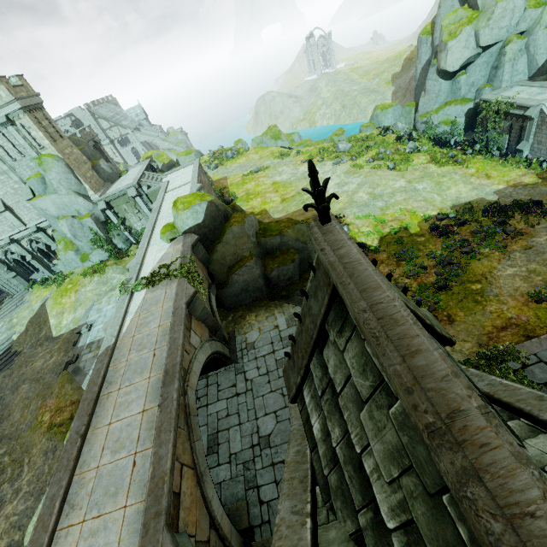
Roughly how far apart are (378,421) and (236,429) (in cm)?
1181

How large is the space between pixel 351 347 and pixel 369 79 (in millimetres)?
77570

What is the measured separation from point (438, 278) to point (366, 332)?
1618cm

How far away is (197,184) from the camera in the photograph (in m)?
24.7

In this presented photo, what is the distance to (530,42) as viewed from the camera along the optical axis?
21516 millimetres

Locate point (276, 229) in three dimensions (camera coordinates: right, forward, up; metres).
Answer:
(0.19, 17.80, 2.86)

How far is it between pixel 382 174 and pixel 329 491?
25.7m

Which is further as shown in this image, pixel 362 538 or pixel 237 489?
pixel 237 489

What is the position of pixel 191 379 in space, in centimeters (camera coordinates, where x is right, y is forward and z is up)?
(-315, 1044, -406)

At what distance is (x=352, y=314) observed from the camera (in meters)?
3.07

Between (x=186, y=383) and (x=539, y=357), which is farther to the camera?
(x=539, y=357)

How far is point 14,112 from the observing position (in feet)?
76.1

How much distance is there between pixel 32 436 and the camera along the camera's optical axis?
1828 cm

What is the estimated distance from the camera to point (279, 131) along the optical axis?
41.1m

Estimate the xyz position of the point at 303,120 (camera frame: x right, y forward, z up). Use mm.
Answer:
(7523, 67812, 38039)

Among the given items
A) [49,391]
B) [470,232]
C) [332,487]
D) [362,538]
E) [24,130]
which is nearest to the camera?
[362,538]

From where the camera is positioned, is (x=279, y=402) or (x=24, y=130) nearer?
(x=279, y=402)

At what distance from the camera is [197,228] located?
17594mm

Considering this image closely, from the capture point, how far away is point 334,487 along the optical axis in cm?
382

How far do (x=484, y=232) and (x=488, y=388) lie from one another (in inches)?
637

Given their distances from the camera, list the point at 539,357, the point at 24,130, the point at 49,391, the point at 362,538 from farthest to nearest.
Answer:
the point at 24,130 → the point at 49,391 → the point at 539,357 → the point at 362,538

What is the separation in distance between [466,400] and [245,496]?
1220cm

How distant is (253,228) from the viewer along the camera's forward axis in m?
17.7
